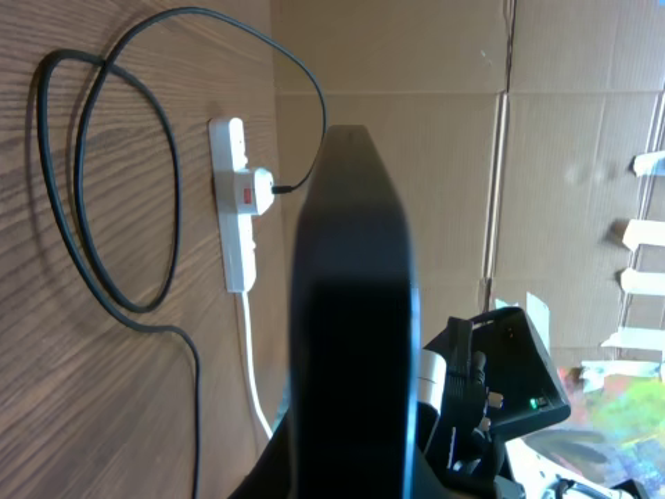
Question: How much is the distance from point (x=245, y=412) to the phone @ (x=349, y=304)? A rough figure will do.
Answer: I'd say 63 cm.

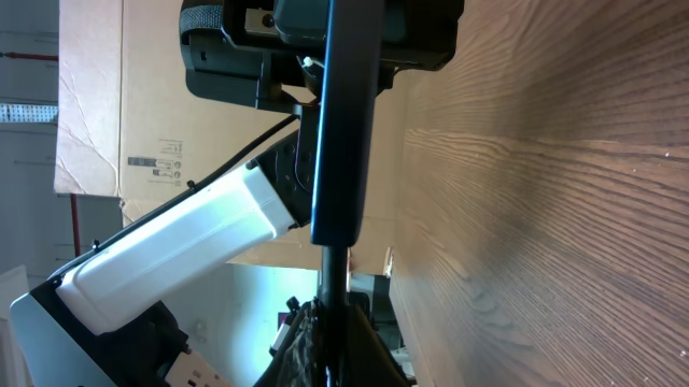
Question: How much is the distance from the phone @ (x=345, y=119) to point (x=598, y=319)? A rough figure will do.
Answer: I'd say 24 cm.

